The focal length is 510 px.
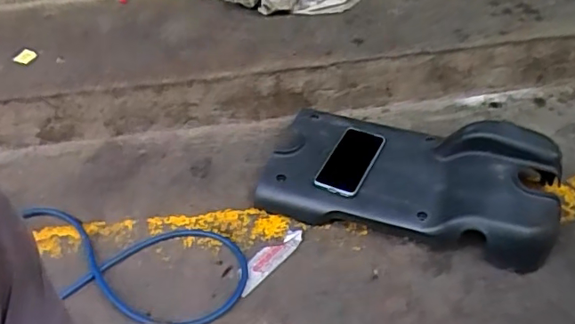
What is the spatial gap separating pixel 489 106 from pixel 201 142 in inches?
23.08

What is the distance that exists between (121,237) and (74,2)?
62.9 cm

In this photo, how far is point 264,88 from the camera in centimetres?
100.8

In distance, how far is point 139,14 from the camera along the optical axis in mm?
1200

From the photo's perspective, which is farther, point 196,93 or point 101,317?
point 196,93

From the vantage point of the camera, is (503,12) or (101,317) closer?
(101,317)

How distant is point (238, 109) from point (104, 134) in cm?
27.4

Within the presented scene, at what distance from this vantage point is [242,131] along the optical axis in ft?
3.47

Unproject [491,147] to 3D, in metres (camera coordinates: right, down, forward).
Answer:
(0.338, -0.024, 0.845)

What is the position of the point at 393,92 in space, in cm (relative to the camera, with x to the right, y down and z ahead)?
(22.1, -14.5, 106.2)

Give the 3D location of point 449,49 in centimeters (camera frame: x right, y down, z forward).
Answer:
(31.2, -21.7, 98.7)

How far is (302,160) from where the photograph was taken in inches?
35.92

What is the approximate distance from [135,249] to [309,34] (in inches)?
21.61

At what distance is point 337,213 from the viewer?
862mm

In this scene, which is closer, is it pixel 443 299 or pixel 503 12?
pixel 443 299

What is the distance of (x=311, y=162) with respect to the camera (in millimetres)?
903

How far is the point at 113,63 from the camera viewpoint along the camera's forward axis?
1023mm

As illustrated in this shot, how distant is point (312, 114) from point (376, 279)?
1.182ft

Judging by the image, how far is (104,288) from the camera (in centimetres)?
77.7

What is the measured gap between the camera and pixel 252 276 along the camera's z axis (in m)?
0.81

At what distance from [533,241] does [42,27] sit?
1043mm
